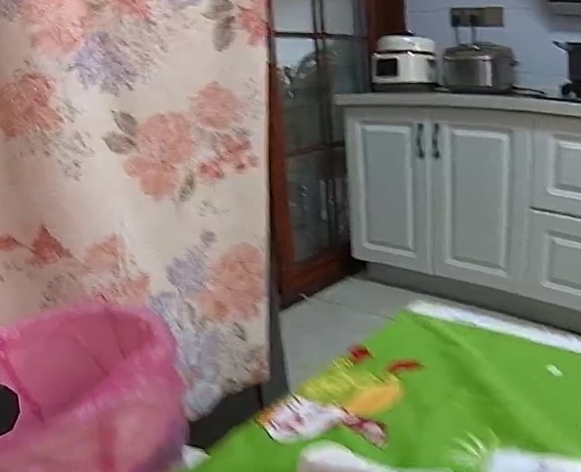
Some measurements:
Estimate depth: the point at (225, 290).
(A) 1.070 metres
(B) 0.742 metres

B

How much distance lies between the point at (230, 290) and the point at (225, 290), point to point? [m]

0.009 metres

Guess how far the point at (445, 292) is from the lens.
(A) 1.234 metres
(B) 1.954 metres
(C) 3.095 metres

B

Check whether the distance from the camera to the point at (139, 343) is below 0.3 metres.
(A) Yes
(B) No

B

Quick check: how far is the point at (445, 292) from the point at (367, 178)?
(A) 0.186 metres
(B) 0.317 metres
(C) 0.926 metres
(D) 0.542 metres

D

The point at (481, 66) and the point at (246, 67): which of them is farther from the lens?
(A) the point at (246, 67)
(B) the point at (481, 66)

B

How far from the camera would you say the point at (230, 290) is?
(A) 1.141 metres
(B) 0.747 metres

B

